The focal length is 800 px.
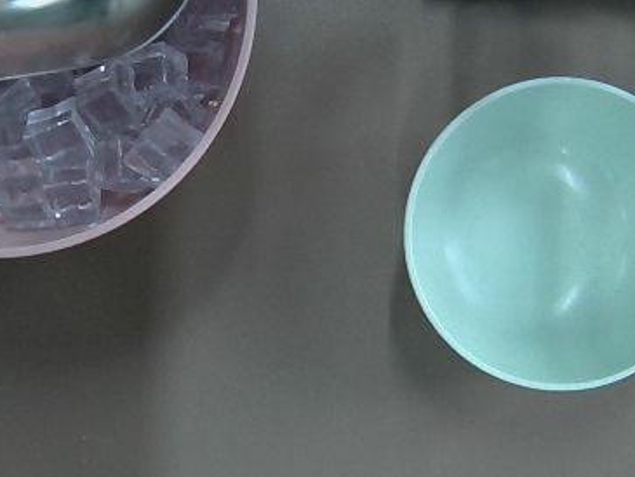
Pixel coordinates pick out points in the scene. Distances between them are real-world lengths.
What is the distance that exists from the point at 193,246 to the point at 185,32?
10.5 cm

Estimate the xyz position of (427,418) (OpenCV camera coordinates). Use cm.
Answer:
(5.5, 9.0, 39.8)

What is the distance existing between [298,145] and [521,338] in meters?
0.144

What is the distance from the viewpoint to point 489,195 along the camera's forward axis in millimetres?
400

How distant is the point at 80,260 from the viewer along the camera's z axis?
0.395 meters

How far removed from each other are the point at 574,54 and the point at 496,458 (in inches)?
8.15

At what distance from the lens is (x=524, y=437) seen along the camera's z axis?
1.311ft

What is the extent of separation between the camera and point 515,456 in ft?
1.307

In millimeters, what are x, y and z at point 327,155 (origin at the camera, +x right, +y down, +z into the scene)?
(5, -41, 406)

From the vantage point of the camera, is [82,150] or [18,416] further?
[18,416]

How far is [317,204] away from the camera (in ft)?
1.325

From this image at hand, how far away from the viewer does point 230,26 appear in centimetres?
33.3

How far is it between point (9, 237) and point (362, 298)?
0.168 meters

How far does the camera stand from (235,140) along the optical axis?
0.405 m

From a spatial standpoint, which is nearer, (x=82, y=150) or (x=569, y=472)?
(x=82, y=150)

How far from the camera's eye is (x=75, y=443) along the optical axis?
1.268ft

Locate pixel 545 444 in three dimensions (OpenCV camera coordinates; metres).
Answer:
(0.114, 0.103, 0.400)

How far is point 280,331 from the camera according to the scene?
15.64 inches

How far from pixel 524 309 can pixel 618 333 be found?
0.045 m

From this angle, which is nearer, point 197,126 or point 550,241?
point 197,126
